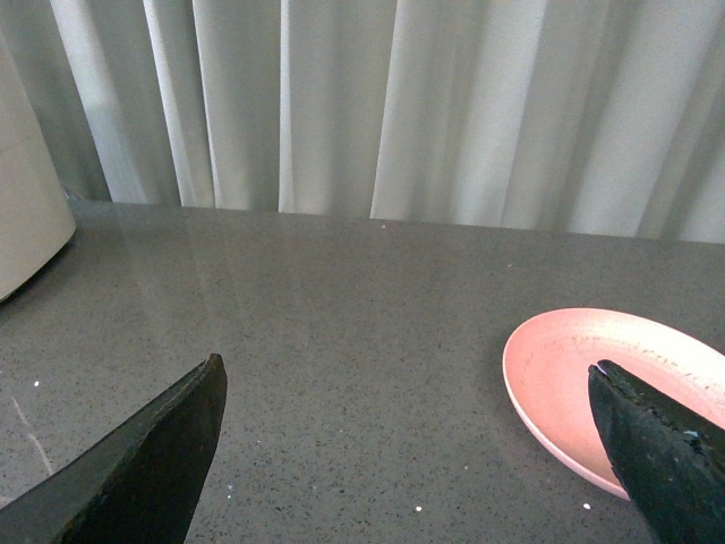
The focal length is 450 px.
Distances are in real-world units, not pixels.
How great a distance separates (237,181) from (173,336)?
1.114ft

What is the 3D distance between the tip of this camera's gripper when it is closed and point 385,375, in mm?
340

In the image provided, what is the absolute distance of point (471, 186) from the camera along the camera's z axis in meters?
0.696

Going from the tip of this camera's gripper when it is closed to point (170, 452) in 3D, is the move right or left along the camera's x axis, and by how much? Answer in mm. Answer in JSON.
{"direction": "left", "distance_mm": 42}

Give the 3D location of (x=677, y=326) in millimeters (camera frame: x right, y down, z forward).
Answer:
(352, 54, 499)

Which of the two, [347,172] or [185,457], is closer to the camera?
[185,457]

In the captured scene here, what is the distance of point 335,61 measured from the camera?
0.623 m

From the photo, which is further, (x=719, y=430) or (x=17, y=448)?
(x=17, y=448)

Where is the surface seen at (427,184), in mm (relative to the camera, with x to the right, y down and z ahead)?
(105, -150, 718)

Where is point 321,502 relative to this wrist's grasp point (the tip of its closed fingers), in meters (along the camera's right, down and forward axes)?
(-0.038, 0.140, 0.222)

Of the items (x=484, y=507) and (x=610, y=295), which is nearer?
(x=484, y=507)

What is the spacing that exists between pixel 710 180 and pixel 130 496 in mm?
818

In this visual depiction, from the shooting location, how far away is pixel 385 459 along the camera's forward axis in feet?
1.164

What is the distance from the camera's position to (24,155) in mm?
547

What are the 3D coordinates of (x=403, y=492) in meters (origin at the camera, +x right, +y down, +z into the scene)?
(0.031, 0.157, 0.330)

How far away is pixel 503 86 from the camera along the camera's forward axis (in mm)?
605

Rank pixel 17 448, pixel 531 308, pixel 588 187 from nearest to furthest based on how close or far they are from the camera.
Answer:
pixel 17 448 < pixel 531 308 < pixel 588 187

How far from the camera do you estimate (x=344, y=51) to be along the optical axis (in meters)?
0.620

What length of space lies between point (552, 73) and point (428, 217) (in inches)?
10.67

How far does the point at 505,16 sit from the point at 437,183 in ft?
0.795

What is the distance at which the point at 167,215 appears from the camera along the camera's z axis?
2.541 feet

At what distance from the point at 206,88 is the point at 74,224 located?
28.3 cm

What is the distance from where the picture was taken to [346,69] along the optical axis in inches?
24.97

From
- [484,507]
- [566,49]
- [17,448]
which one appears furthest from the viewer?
[566,49]

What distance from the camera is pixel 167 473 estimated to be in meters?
0.076

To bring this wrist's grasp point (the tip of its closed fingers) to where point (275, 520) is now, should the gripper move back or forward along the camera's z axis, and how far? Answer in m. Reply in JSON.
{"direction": "forward", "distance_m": 0.210}

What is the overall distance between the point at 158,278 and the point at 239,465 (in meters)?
0.333
